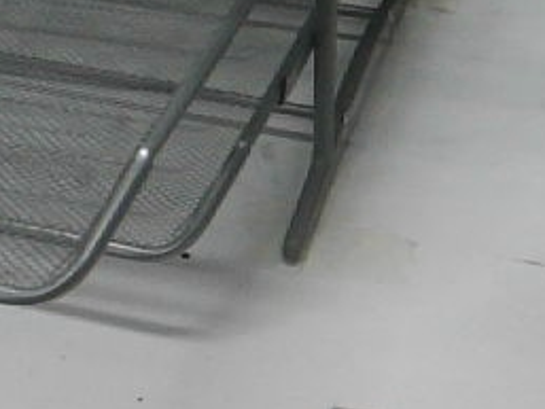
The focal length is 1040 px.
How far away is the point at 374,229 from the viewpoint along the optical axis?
485 mm

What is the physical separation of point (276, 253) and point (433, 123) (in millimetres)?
127

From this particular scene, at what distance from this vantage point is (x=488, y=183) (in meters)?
0.507

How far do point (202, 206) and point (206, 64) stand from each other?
5.9 centimetres

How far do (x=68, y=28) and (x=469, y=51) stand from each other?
0.228 meters

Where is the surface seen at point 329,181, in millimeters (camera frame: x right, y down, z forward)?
(28, -11, 503)

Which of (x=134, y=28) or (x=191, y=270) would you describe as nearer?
(x=191, y=270)

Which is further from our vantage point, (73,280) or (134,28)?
(134,28)

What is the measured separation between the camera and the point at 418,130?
0.542 metres

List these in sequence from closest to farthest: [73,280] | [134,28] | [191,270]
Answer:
[73,280]
[191,270]
[134,28]

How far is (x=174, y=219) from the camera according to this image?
440 mm

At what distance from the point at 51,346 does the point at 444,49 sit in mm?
289

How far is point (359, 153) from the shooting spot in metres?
0.528

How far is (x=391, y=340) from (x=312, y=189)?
0.090 m

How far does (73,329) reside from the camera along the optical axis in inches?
17.43

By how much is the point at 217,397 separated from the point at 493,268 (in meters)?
0.139

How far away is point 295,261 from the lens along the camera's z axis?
0.470 m

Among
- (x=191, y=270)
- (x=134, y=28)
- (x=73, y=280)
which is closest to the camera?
(x=73, y=280)

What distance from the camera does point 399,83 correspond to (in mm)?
573

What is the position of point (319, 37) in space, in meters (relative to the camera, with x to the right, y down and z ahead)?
(0.021, -0.075, 0.468)

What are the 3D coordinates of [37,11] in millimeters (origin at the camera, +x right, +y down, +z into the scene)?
(-137, -112, 616)

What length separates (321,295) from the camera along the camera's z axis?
0.454m
